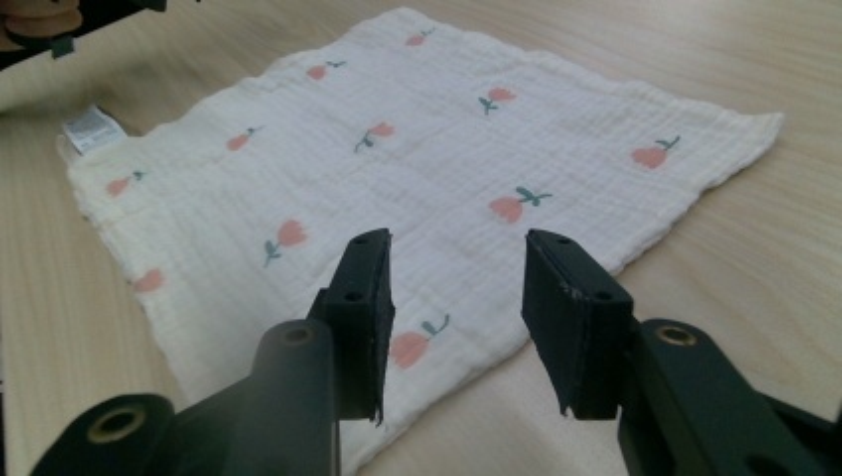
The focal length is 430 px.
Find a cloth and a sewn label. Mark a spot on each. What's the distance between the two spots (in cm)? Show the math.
Cloth: pixel (433, 133), depth ≈ 24.9 cm
Sewn label: pixel (92, 131), depth ≈ 32.1 cm
Gap across the image ≈ 25.4 cm
Depth gap = 32.1 − 24.9 = 7.2 cm
Distance = √(gap across the image² + depth gap²) = √(25.4² + 7.2²) = 26.4 cm
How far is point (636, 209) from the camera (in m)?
0.192
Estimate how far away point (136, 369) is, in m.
0.184
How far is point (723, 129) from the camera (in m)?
0.213
